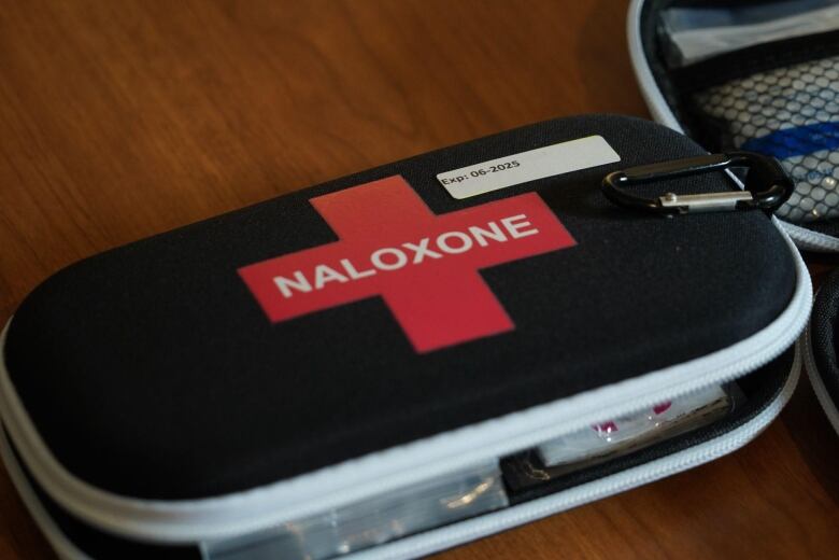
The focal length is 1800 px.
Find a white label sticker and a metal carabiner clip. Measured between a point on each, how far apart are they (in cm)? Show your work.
White label sticker: at (529, 166), depth: about 44.1 cm
Metal carabiner clip: at (672, 204), depth: about 42.0 cm
Gap across the image: about 3.4 cm
Depth gap = 44.1 - 42.0 = 2.1 cm
Straight-line distance = sqrt(gap across the image^2 + depth gap^2) = sqrt(3.4^2 + 2.1^2) = 4.0 cm
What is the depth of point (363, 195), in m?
0.433
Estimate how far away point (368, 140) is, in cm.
50.2
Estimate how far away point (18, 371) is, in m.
0.398
